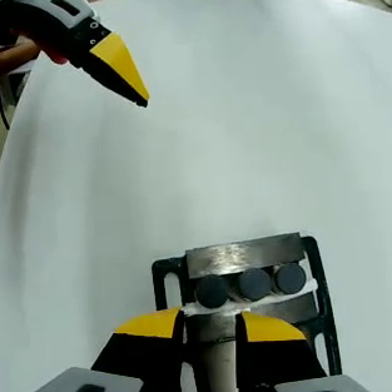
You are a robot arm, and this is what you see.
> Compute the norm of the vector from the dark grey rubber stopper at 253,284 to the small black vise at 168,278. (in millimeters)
around 84 mm
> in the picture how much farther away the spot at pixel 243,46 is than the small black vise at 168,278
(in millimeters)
around 120 mm
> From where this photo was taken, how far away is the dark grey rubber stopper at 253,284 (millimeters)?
around 143 mm
